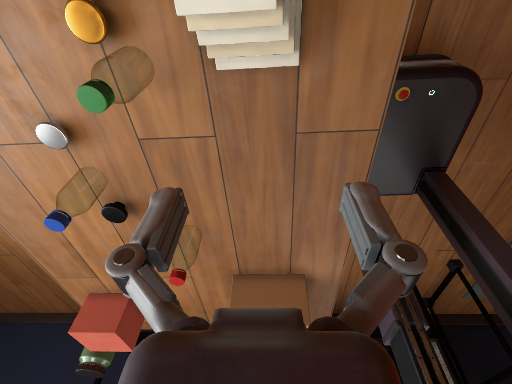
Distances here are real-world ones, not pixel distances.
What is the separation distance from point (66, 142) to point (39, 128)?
0.140ft

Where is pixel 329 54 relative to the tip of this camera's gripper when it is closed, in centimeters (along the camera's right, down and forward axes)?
(10.1, -19.7, 25.4)

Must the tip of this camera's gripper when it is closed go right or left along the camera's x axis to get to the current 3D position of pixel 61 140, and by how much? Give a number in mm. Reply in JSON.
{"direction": "left", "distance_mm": 340}

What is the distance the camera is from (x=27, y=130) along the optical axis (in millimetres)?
467

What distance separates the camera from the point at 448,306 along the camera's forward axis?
2.404m

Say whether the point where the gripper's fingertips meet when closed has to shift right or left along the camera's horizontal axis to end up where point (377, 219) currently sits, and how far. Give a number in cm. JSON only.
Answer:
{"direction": "right", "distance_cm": 4.0}

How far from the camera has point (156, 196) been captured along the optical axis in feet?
0.366

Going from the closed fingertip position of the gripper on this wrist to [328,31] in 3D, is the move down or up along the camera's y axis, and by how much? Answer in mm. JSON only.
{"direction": "up", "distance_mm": 219}

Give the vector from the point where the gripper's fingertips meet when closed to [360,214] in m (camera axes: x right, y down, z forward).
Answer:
(0.036, 0.006, -0.022)

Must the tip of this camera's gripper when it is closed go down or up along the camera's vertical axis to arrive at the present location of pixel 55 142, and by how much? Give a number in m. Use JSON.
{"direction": "up", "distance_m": 0.089}

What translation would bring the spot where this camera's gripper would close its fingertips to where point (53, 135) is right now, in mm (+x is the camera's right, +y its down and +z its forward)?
(-349, -99, 332)

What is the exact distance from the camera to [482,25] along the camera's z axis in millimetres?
1015

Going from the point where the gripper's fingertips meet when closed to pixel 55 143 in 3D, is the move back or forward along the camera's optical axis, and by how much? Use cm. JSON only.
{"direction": "forward", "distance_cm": 34.2}

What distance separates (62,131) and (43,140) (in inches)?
1.73

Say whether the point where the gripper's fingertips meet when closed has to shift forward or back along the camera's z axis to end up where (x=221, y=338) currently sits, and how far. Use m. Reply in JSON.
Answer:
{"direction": "back", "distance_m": 0.064}

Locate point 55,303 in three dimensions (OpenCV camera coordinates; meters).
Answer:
(-1.978, 1.100, 2.604)

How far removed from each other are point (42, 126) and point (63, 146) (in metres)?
0.042

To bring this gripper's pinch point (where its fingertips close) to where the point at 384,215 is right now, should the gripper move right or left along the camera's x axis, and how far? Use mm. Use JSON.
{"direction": "right", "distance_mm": 44}

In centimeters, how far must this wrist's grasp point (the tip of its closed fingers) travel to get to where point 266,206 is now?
45.0

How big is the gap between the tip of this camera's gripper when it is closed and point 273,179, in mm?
403
